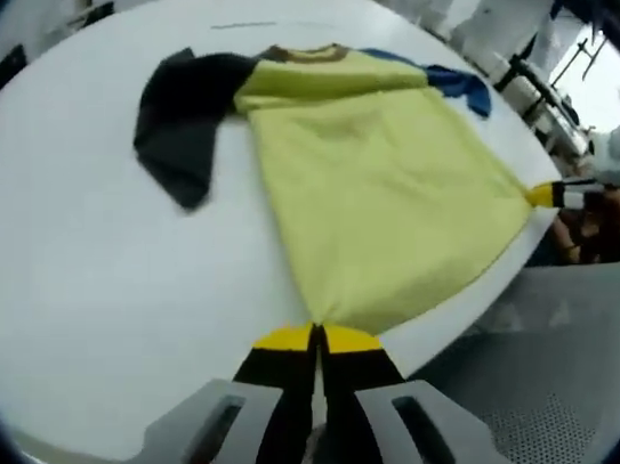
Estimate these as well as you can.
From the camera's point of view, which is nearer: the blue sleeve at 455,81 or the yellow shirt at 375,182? The closer one is the yellow shirt.
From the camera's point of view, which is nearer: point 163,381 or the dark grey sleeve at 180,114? The closer one is point 163,381.
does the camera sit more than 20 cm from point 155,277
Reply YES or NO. NO
